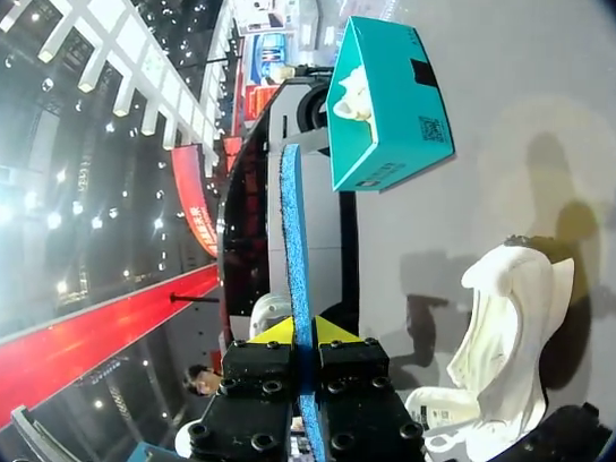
[request] Is point <216, 121> nearer to the camera than point <407, 143>, or the other way round?
[reply] Point <407, 143>
[request] At what distance from the camera does point <321, 241> appear? Measure in feet. Roughly is fine.
[reply] About 9 feet
[request] Given point <194, 53> and point <276, 225>, return the one farther from the camera.
[reply] Point <194, 53>
